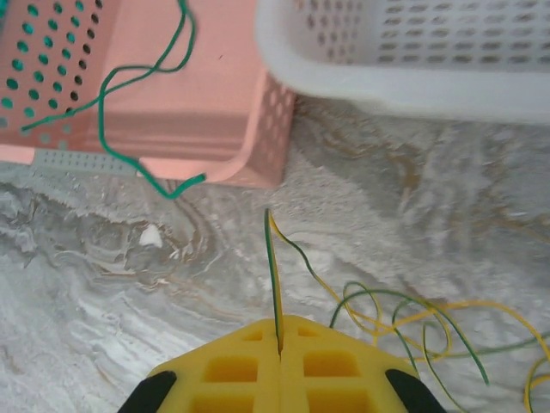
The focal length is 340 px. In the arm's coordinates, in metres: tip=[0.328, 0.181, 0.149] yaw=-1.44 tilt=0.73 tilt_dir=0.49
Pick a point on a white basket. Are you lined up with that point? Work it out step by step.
White basket: pixel (462, 59)
Going straight down, the gripper lands at: (340, 306)
Offset right in the image ≈ 0.090 m
Offset up in the image ≈ 0.155 m
Image right, in the arm's axes = (cos(yaw), sin(yaw)) = (cos(-1.44), sin(-1.44)) = (0.130, -0.991)
Image up, in the arm's axes = (-sin(yaw), cos(yaw)) = (0.991, 0.130)
Move = offset right × image right + offset up × image up = 0.090 × (0.130, -0.991) + 0.155 × (0.991, 0.130) = (0.165, -0.069) m
Target = tip + move = (0.328, 0.181) + (0.165, -0.069) = (0.493, 0.112) m
Length of the move = √(0.165² + (-0.069)²) = 0.179 m
Lined up (within 0.02 m)? 0.179 ≥ 0.02, so no
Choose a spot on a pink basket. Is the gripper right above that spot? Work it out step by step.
Pink basket: pixel (215, 118)
Going straight down, the gripper lands at: (340, 306)
Offset right in the image ≈ -0.089 m
Offset up in the image ≈ 0.144 m
Image right, in the arm's axes = (cos(yaw), sin(yaw)) = (cos(-1.44), sin(-1.44)) = (0.130, -0.991)
Image up, in the arm's axes = (-sin(yaw), cos(yaw)) = (0.991, 0.130)
Move = offset right × image right + offset up × image up = -0.089 × (0.130, -0.991) + 0.144 × (0.991, 0.130) = (0.131, 0.107) m
Target = tip + move = (0.328, 0.181) + (0.131, 0.107) = (0.459, 0.288) m
Length of the move = √(0.131² + 0.107²) = 0.169 m
Lined up (within 0.02 m)? 0.169 ≥ 0.02, so no
